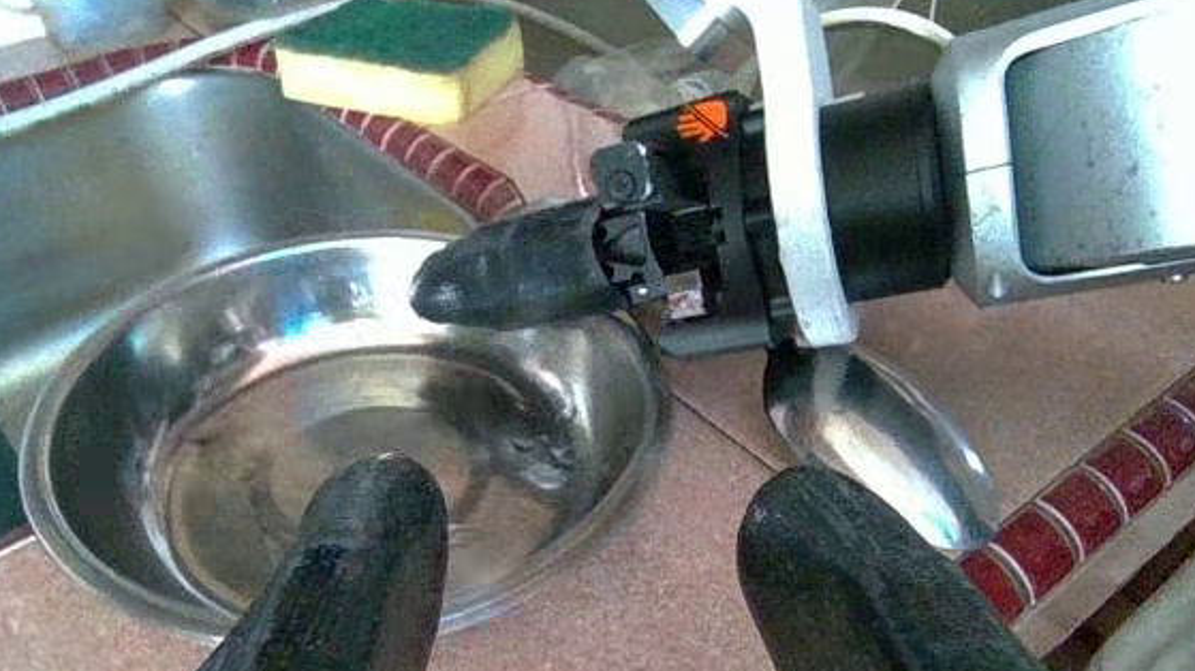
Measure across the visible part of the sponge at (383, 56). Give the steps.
True size ≈ 11.3 cm
Opposite edges: (276, 44), (518, 72)
Size in the image = sqrt((518 - 276)^2 + (72 - 44)^2) = 244 px
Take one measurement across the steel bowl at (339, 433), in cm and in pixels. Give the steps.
True size ≈ 15.9 cm
Opposite edges: (25, 445), (666, 422)
Size in the image = sqrt((666 - 25)^2 + (445 - 422)^2) = 641 px
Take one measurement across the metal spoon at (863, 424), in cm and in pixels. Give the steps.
True size ≈ 6.6 cm
Opposite edges: (769, 364), (997, 510)
Size in the image = sqrt((997 - 769)^2 + (510 - 364)^2) = 271 px
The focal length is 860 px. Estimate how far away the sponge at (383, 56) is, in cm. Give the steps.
Distance = focal length * true size / size in the image = 860 * 11.3 / 244 = 39.8 cm
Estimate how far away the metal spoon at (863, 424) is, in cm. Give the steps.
Distance = focal length * true size / size in the image = 860 * 6.6 / 271 = 20.9 cm
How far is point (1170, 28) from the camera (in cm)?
15.4
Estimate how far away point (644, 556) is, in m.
0.206
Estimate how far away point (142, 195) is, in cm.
49.5
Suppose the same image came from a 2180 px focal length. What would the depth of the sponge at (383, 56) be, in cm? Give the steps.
Distance = focal length * true size / size in the image = 2180 * 11.3 / 244 = 101.0 cm
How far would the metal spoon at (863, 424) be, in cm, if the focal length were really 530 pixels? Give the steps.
Distance = focal length * true size / size in the image = 530 * 6.6 / 271 = 12.9 cm
